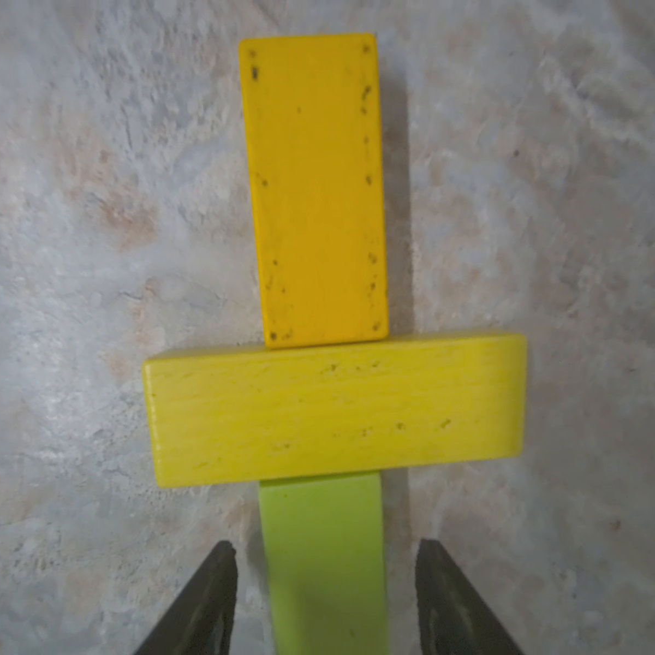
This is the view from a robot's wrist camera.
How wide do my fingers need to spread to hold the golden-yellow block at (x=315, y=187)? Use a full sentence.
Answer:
A gripper closing on the golden-yellow block at (x=315, y=187) needs an opening of about 3.0 centimeters.
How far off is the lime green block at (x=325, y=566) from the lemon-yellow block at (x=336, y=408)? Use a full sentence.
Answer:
As the crow flies, the lemon-yellow block at (x=336, y=408) to the lime green block at (x=325, y=566) is 3.9 centimeters.
